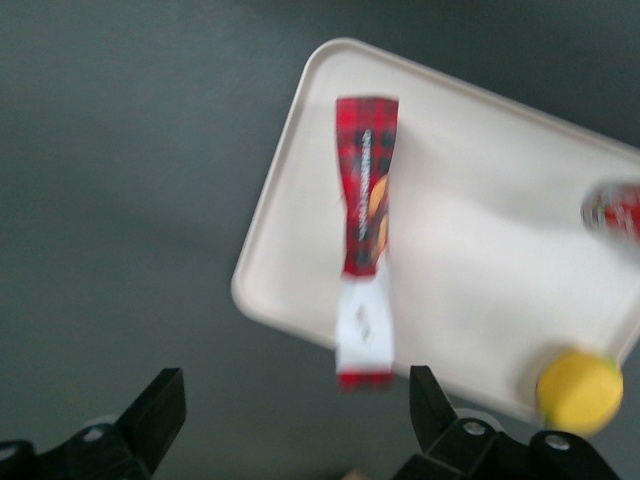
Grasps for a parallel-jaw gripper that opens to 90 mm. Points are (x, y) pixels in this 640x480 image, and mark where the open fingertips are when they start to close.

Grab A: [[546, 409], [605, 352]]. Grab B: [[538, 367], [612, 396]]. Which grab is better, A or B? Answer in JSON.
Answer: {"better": "B", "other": "finger_hits_object"}

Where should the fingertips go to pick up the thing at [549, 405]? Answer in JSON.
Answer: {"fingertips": [[533, 370], [623, 380]]}

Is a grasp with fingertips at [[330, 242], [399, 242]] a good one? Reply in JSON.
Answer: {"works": true}

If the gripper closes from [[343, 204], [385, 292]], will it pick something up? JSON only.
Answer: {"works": false, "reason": "too_narrow"}

